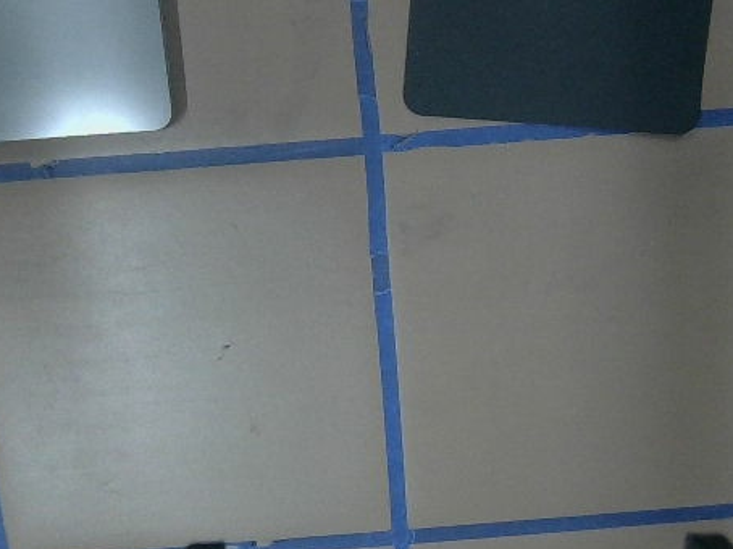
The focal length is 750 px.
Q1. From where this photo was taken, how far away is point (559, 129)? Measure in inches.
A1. Roughly 16.4in

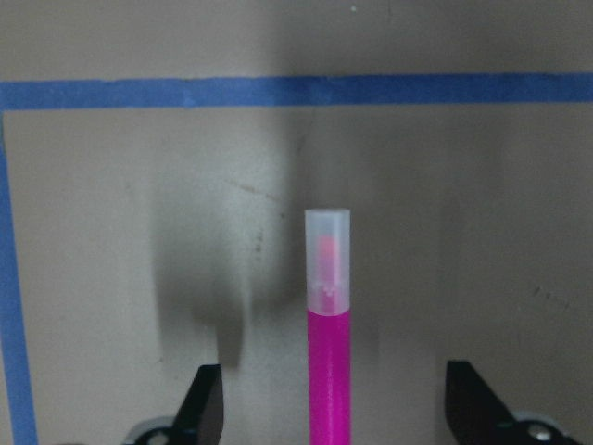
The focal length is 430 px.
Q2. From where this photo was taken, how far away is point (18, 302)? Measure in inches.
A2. Roughly 6.4in

